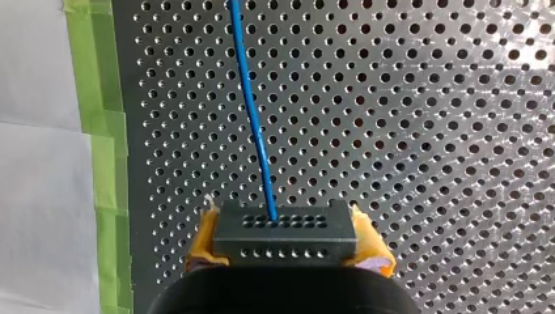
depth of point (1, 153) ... 44.7cm
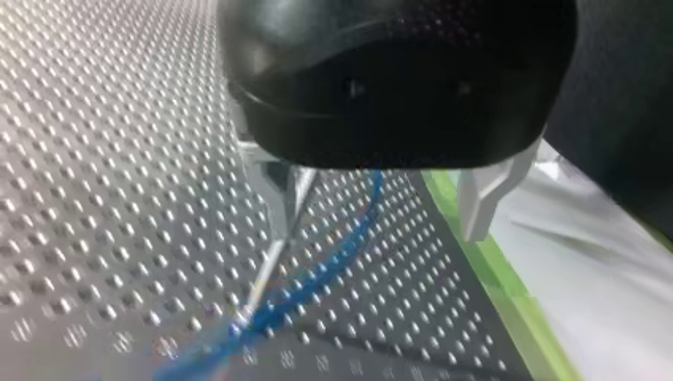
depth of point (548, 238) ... 52.6cm
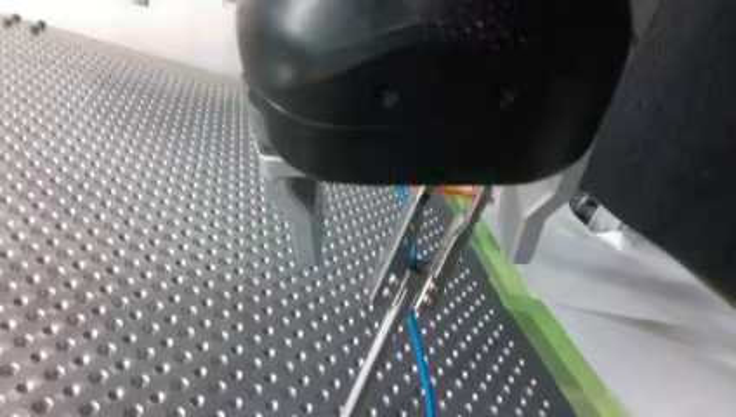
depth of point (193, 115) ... 61.3cm
